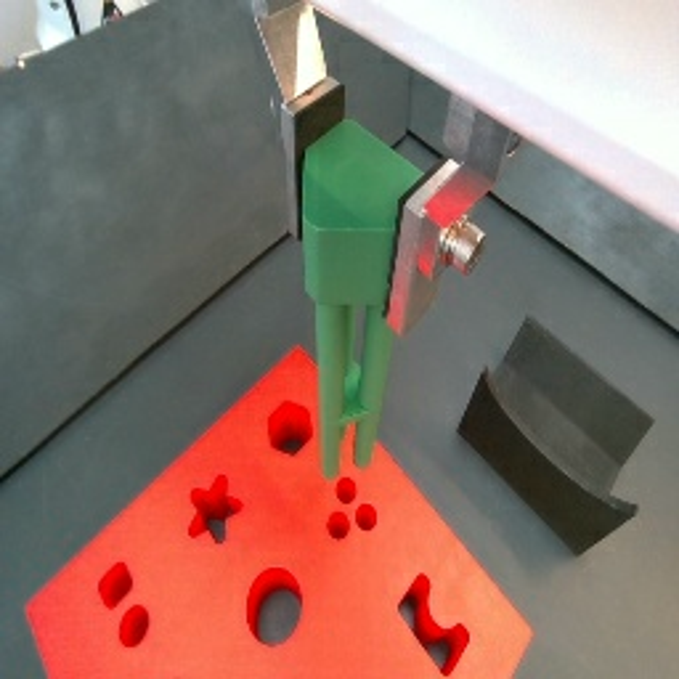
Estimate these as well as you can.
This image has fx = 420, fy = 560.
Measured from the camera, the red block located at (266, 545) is 0.278 meters away.
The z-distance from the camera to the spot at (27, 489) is 0.342 meters.
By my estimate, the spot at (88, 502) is 0.338 meters from the camera.
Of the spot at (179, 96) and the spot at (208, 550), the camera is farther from the spot at (179, 96).
